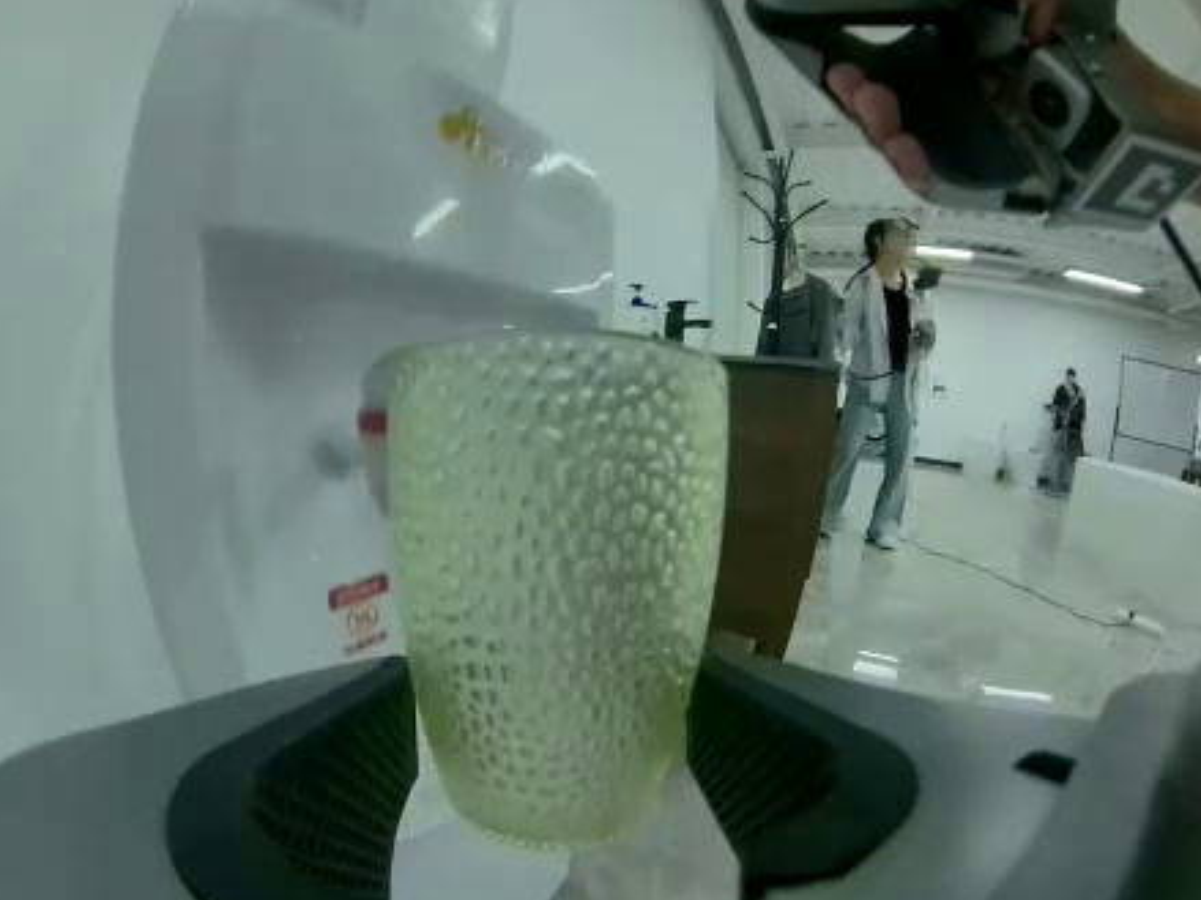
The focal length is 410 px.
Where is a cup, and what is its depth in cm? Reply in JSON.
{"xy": [553, 581], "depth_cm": 6.2}
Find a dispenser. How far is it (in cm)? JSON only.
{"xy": [305, 406], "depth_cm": 16.1}
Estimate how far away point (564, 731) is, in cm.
6.7
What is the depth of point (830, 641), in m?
1.07
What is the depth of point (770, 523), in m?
0.71
